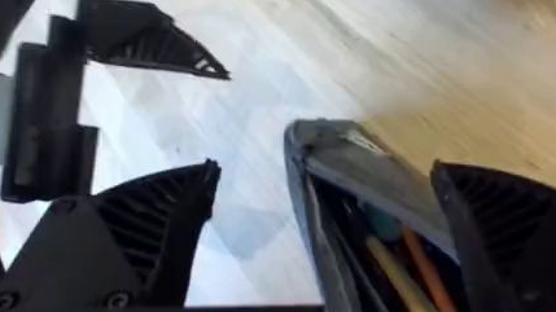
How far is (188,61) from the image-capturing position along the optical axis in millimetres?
331

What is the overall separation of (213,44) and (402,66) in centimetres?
21.6

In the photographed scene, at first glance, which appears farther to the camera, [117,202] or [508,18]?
[508,18]

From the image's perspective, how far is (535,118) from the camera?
334mm

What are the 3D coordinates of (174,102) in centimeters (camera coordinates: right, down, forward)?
(-11.3, -5.9, 53.1)

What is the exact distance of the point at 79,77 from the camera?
12.88 inches

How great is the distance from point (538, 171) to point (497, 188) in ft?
0.709

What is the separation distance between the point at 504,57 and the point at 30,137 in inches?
13.32

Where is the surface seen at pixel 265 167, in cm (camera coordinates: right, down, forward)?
(-1.2, 1.1, 45.4)

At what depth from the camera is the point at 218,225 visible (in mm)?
472

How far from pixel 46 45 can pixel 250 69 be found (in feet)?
0.682

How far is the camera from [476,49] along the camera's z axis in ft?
1.197

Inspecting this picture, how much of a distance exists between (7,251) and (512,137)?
610 mm

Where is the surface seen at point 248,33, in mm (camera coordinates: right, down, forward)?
(-31, -128, 492)

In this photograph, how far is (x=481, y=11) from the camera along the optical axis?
1.204 feet

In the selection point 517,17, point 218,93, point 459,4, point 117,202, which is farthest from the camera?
point 218,93

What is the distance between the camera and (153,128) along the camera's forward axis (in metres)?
0.541

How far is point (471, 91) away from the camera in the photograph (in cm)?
36.2

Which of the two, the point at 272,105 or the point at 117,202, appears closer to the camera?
the point at 117,202

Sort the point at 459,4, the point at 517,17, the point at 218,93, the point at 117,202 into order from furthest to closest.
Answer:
the point at 218,93 > the point at 459,4 > the point at 517,17 > the point at 117,202

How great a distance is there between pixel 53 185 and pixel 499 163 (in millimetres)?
312

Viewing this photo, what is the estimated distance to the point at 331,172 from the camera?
12.12 inches

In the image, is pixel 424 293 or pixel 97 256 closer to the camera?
pixel 97 256
